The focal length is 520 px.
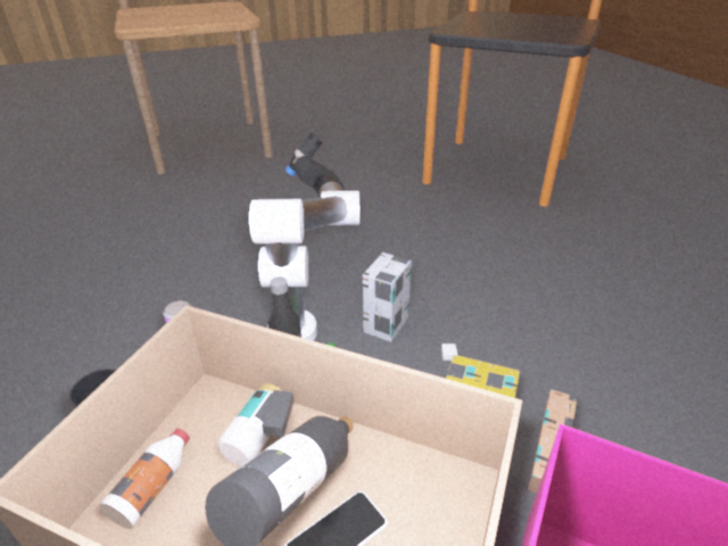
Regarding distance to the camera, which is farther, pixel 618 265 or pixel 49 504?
pixel 618 265

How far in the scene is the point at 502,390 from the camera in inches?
35.80

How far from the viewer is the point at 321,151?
6.352 feet

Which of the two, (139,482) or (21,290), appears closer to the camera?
(139,482)

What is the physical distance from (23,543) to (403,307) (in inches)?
29.29

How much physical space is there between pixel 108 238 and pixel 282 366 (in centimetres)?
83.0

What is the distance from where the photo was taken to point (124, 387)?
82.3 centimetres

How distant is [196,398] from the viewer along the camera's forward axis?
0.977 metres

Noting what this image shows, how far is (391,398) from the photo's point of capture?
0.851 meters

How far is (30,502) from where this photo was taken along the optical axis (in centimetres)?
69.9

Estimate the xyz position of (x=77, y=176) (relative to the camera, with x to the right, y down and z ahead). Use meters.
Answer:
(-0.989, -0.332, 1.780)

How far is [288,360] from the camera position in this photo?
89.9 cm

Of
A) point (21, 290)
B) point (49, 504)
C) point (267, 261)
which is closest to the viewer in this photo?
point (49, 504)

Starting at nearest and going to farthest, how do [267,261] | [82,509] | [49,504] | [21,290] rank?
[49,504], [82,509], [267,261], [21,290]

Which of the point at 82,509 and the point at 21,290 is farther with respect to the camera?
the point at 21,290

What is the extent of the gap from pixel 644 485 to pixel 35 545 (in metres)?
0.788

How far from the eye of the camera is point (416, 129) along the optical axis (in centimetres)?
211.8

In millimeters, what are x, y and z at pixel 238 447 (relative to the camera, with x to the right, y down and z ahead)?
(-200, 278, 821)

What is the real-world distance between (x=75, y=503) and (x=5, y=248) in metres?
0.938

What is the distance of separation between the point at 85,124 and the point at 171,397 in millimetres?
1738

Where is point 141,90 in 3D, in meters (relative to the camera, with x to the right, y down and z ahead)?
(-0.703, -0.577, 1.628)

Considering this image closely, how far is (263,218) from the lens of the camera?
901 mm

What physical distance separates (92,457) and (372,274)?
57.0cm
